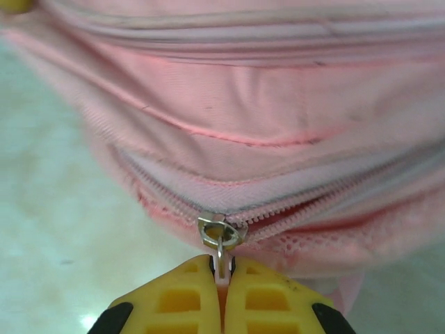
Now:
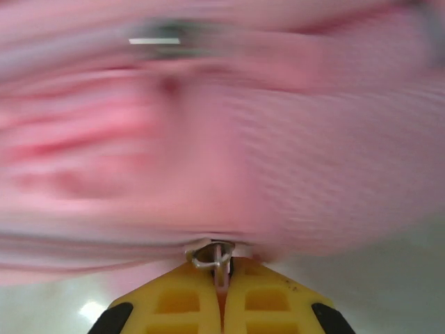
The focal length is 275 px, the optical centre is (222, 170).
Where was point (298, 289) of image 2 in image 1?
on the gripper
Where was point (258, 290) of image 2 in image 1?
on the gripper
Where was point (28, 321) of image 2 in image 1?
[125, 247]
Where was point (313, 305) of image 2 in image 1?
on the gripper
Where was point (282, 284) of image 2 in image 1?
on the gripper
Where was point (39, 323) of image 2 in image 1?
[135, 249]
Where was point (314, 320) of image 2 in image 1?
on the gripper
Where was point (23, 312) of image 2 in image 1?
[121, 239]
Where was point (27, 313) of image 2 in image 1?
[124, 240]
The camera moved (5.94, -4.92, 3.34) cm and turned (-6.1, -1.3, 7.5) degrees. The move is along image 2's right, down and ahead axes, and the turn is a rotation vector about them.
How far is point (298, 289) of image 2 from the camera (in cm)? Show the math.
In image 1: it moves with the camera, so can't triangulate
Depth ≈ 6.9 cm
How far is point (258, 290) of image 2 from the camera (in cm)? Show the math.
In image 1: it moves with the camera, so can't triangulate
Depth ≈ 7.1 cm
